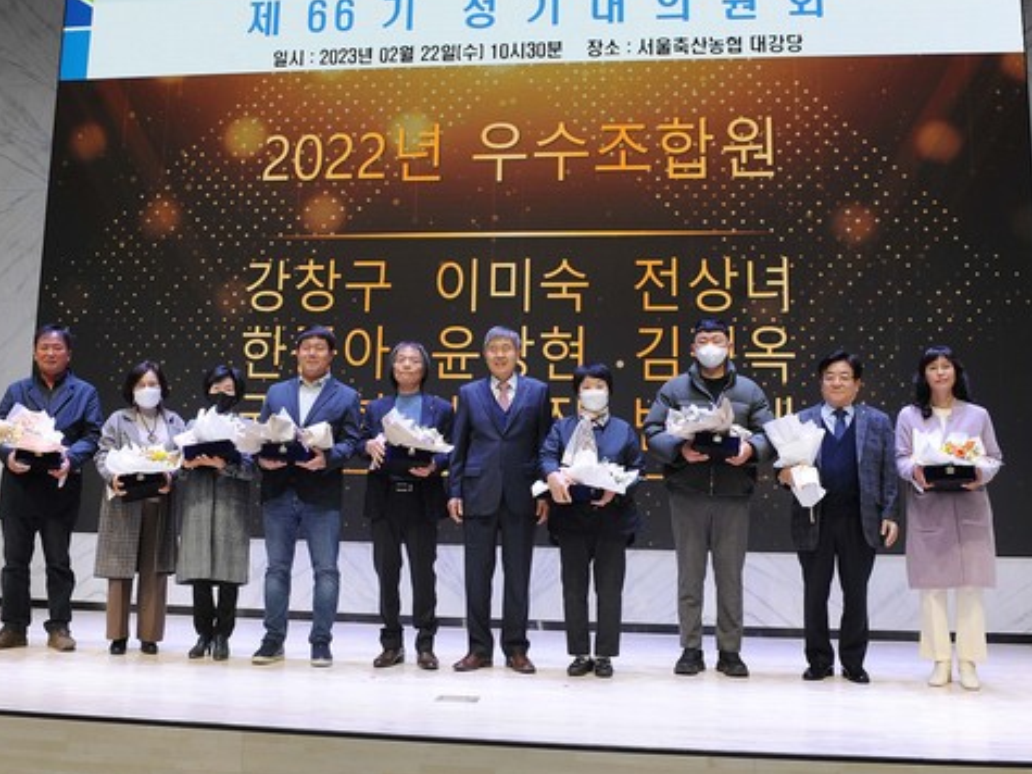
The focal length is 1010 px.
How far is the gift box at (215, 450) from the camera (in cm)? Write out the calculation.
Edge pixels: (181, 450), (241, 454)
True size ≈ 30.5 cm
Apparent size = √((241 − 181)² + (454 − 450)²) = 60 px
Depth = focal length × true size ÷ apparent size = 1010 × 30.5 ÷ 60 = 513.4 cm
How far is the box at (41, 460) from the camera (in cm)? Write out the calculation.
Edge pixels: (14, 458), (63, 461)
True size ≈ 25.1 cm
Apparent size = √((63 − 14)² + (461 − 458)²) = 49 px
Depth = focal length × true size ÷ apparent size = 1010 × 25.1 ÷ 49 = 517.4 cm
